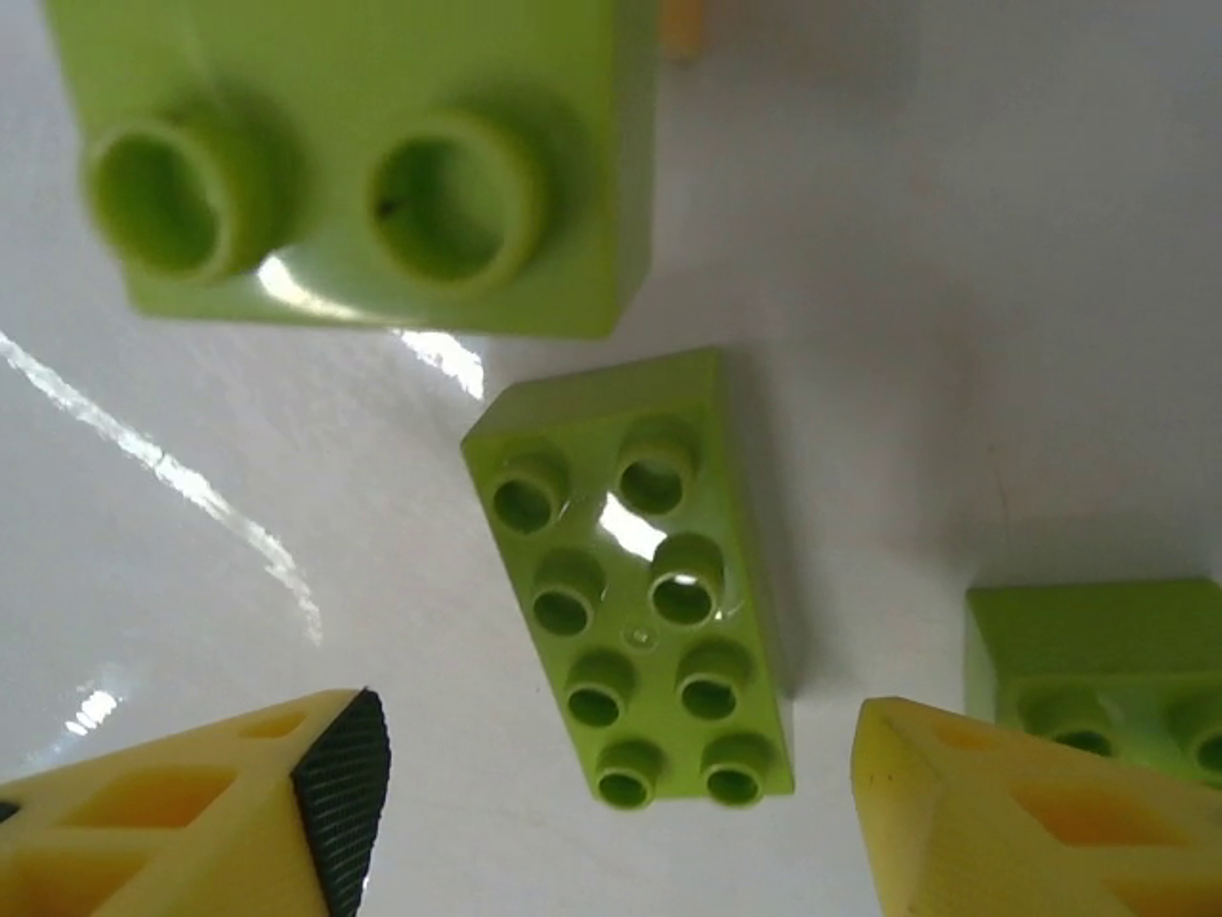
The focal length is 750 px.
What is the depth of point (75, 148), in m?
0.105
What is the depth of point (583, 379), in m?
0.103
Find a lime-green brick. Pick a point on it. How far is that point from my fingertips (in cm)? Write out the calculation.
Where the fingertips would meet: at (618, 727), depth ≈ 9.4 cm
Lime-green brick: at (640, 575), depth ≈ 9.8 cm
Ahead = object depth - fingertip depth = 9.8 - 9.4 = 0.4 cm
Right of the fingertips ≈ 0.3 cm
Down from the fingertips ≈ -1.8 cm
Straight-line distance = √(ahead² + right² + down²) = √(0.4² + 0.3² + (-1.8)²) = 1.9 cm
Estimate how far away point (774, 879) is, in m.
0.146
